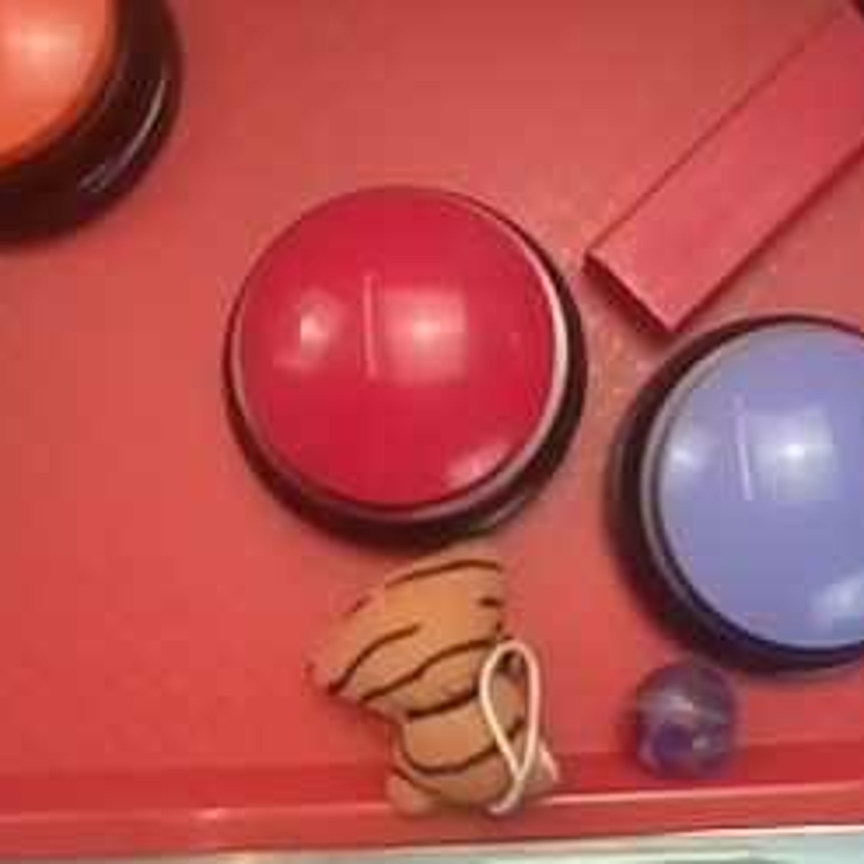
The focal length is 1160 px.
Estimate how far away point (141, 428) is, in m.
0.29
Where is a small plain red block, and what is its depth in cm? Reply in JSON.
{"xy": [757, 169], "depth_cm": 28.3}
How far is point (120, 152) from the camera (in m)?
0.28
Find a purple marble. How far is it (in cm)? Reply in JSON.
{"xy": [680, 715], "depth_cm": 27.4}
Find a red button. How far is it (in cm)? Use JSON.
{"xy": [404, 344], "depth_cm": 26.4}
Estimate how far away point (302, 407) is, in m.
0.27
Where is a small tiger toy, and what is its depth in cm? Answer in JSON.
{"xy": [432, 673], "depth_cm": 26.5}
